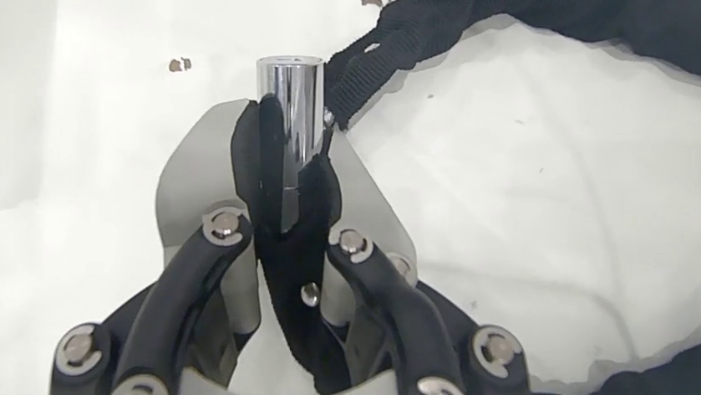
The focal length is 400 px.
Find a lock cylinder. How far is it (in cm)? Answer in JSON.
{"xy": [291, 94], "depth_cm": 11.0}
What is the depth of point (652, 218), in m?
0.126
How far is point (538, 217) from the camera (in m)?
0.131
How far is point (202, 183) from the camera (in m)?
0.095
